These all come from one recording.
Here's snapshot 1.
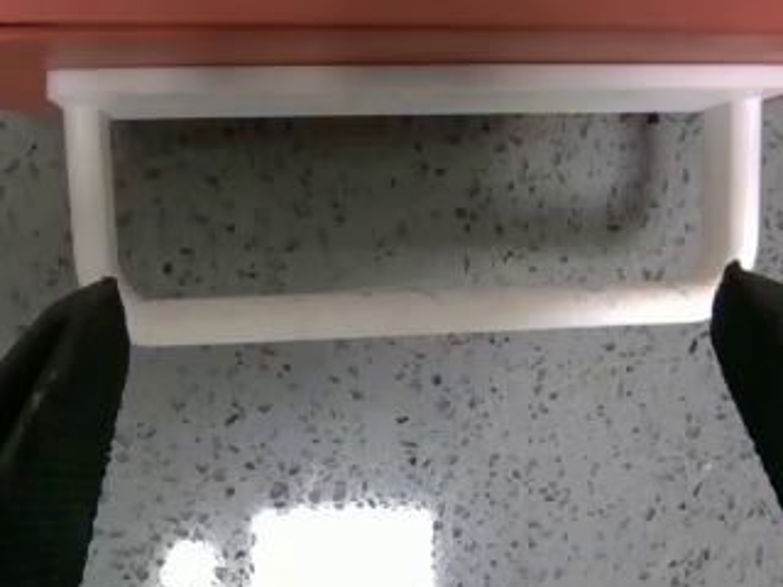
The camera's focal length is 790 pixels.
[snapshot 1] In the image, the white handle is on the left.
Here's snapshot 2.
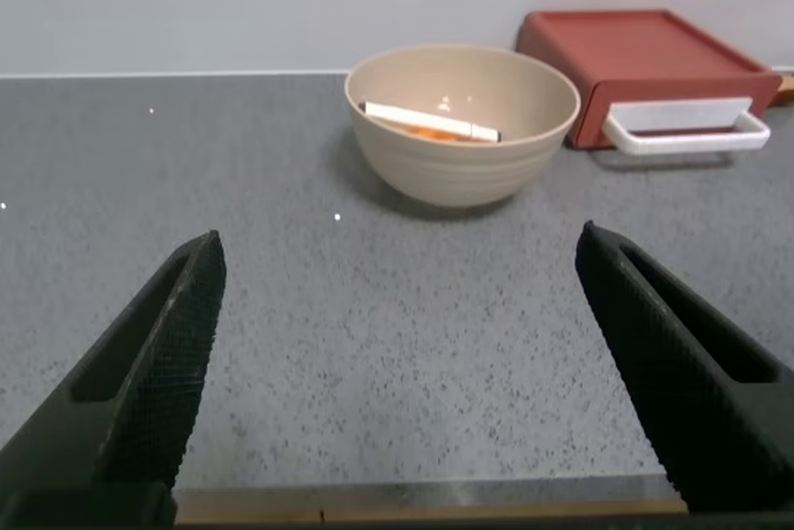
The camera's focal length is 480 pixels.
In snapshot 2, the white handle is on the right.
